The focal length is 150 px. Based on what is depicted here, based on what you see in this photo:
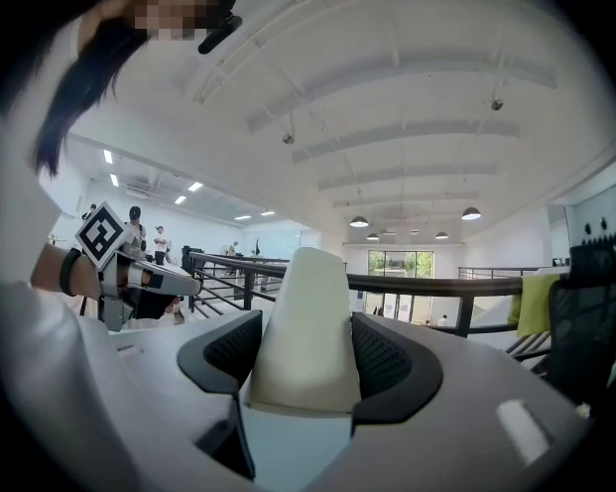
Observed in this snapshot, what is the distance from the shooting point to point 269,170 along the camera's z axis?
10.622 feet

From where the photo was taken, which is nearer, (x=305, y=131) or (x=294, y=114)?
(x=294, y=114)

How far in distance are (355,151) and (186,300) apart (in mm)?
4306

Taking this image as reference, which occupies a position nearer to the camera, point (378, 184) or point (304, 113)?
point (304, 113)

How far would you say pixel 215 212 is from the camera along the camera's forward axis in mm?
5787

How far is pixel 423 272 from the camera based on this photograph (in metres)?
5.295

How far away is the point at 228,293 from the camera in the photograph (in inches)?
113.49

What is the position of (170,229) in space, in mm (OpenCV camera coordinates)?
(-5667, -617, 4827)

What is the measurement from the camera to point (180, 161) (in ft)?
5.409

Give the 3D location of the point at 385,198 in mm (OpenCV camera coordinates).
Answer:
(2756, -1663, 4809)

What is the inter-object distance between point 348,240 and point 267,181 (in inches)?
196.14

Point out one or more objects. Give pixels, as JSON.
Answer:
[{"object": "case", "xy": [306, 329]}]

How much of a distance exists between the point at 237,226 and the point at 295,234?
276.9 centimetres

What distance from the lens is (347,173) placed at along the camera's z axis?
4073mm

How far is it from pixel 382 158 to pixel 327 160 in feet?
4.686

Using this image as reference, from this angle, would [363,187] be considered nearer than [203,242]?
Yes

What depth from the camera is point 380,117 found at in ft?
7.016

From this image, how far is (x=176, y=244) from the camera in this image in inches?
199.46
